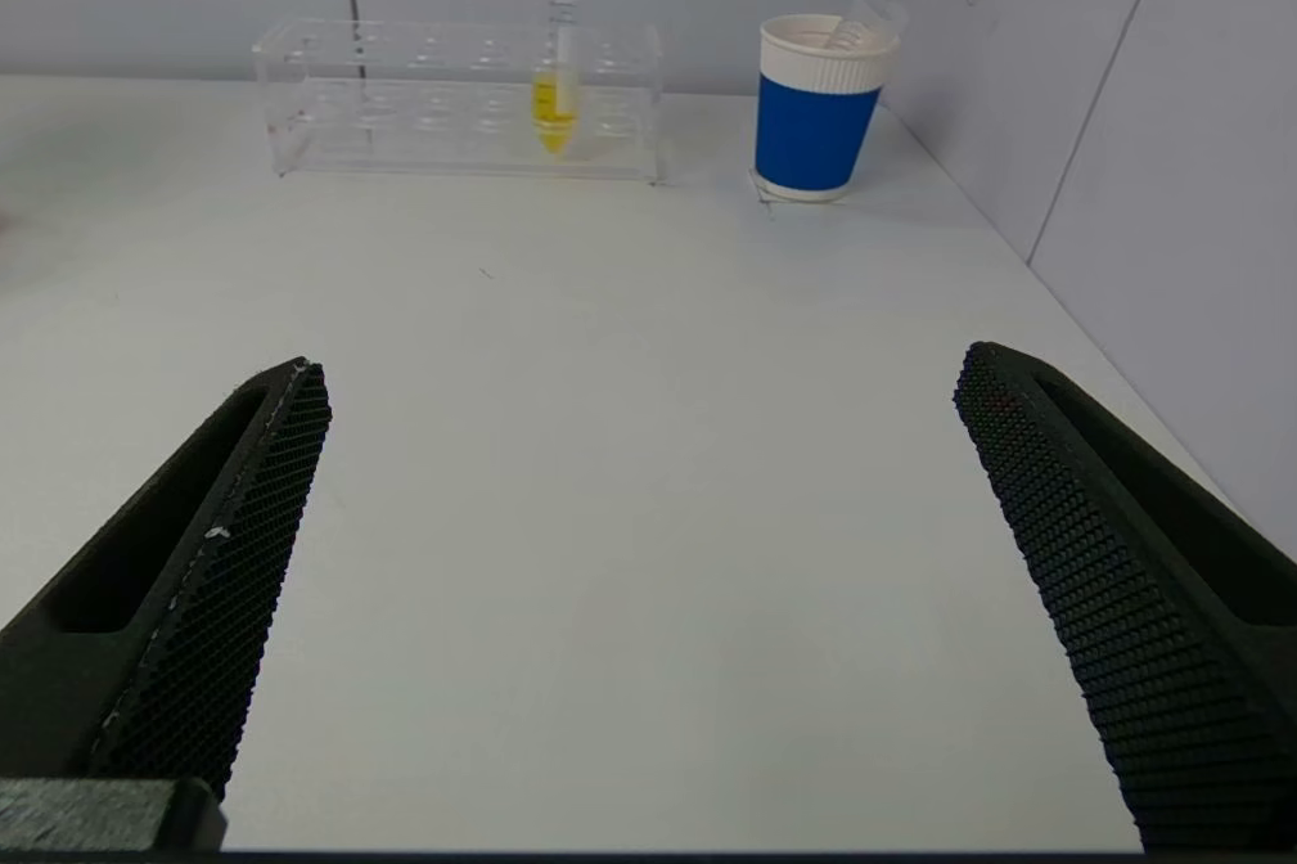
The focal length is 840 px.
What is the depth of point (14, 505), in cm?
29.0
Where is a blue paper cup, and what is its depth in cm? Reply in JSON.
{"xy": [820, 81], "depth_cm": 45.3}
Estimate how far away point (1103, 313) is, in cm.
39.3
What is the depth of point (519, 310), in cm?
40.1
